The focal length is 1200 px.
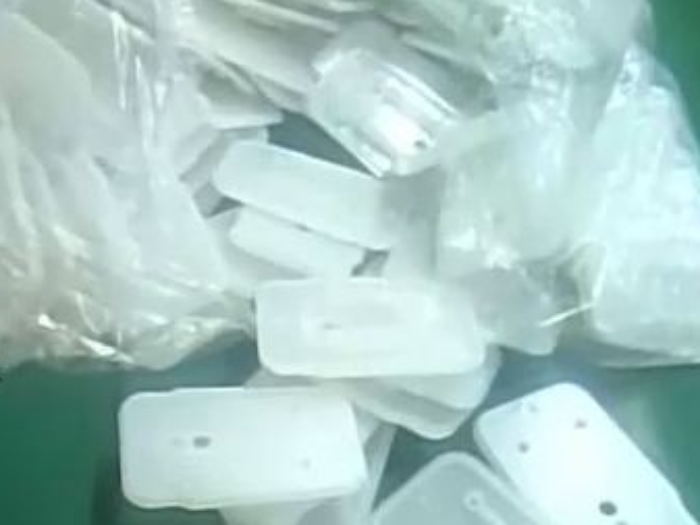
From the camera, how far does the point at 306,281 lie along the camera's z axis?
390 millimetres

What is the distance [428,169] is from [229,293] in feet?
0.304

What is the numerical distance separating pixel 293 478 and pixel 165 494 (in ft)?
0.118

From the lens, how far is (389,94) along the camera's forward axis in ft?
1.545

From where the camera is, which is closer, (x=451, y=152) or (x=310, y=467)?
(x=310, y=467)

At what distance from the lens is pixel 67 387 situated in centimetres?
37.7

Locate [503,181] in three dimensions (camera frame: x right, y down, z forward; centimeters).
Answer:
(5.0, -2.7, 39.9)

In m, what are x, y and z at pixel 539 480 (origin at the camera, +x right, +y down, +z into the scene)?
(0.056, 0.065, 0.359)

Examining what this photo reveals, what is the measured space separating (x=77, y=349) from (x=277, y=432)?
0.252 ft

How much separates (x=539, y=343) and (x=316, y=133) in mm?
125

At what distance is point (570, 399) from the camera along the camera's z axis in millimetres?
375

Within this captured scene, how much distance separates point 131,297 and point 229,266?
34mm

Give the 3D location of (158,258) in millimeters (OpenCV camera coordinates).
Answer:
(-59, -1, 371)

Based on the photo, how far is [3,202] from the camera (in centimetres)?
37.9

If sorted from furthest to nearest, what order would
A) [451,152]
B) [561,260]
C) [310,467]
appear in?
[451,152] > [561,260] > [310,467]

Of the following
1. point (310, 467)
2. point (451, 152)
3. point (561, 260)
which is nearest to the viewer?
point (310, 467)

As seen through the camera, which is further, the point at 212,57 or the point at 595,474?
the point at 212,57

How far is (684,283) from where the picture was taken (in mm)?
400

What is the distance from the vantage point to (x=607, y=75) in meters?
0.450

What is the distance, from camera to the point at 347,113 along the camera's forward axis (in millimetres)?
464

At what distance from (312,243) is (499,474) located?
100 mm

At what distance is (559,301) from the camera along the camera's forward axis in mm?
384
